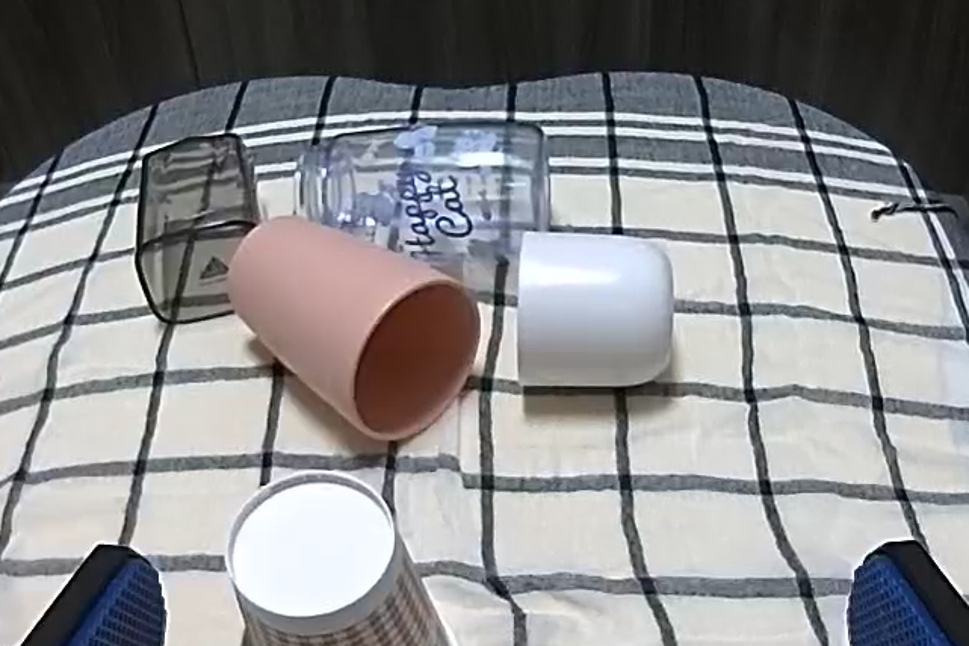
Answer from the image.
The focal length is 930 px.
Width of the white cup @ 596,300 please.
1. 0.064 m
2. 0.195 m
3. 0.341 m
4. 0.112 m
1.

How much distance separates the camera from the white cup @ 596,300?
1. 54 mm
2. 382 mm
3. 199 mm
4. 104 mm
2.

